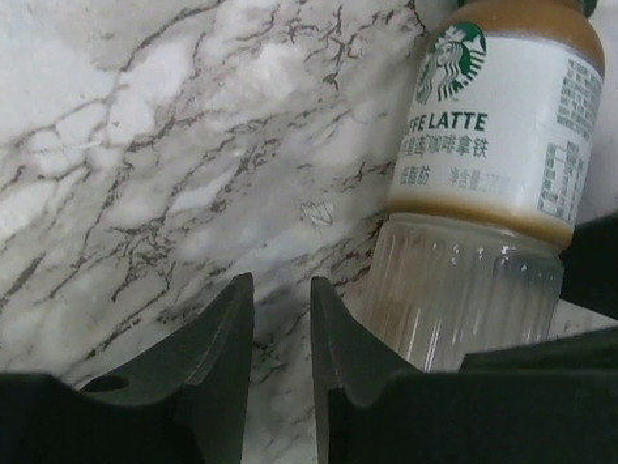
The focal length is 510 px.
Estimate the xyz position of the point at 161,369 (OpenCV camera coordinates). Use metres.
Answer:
(-0.024, 0.022, 0.082)

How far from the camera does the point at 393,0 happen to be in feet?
0.560

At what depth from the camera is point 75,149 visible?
13.5 cm

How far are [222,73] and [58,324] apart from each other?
8.4cm

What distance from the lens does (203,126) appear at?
0.148 m

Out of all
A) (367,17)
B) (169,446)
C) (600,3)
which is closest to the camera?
(169,446)

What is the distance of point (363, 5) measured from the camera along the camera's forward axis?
166 millimetres

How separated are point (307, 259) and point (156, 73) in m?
0.071

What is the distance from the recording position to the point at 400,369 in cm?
8.3

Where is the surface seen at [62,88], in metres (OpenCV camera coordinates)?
(-0.066, -0.038, 0.134)

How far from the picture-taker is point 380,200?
171mm

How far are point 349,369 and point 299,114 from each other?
0.319 feet

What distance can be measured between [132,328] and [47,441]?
0.109m

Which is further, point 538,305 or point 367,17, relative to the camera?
point 367,17

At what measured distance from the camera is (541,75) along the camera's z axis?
0.129 meters

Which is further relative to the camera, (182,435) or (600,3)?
(600,3)

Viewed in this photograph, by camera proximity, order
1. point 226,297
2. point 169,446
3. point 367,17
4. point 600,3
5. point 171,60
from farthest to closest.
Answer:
point 600,3 > point 367,17 > point 171,60 > point 226,297 > point 169,446

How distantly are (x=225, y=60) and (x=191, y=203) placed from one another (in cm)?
4.3

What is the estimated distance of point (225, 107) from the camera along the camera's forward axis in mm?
150

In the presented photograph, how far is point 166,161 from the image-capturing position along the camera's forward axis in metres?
0.145

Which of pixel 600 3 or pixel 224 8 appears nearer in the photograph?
pixel 224 8

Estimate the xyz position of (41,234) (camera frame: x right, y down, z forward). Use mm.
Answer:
(-70, 1, 133)

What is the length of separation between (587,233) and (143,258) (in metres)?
0.145
